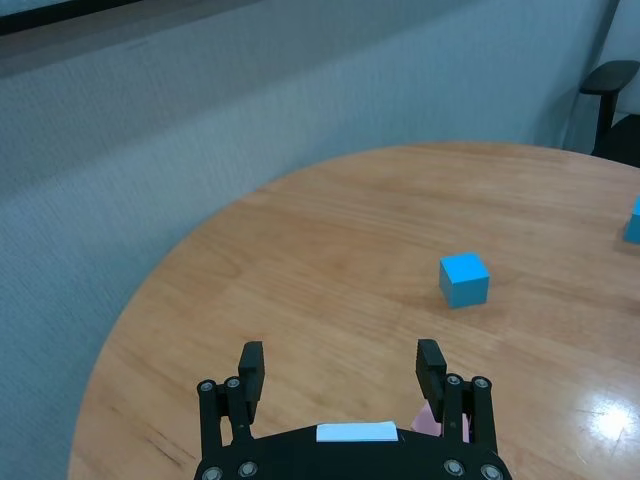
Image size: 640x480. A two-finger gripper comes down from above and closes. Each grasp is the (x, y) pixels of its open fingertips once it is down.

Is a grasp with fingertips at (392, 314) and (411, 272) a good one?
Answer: No

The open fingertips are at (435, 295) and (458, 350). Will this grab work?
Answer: No

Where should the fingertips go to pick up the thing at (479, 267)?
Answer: [[430, 292], [493, 281]]

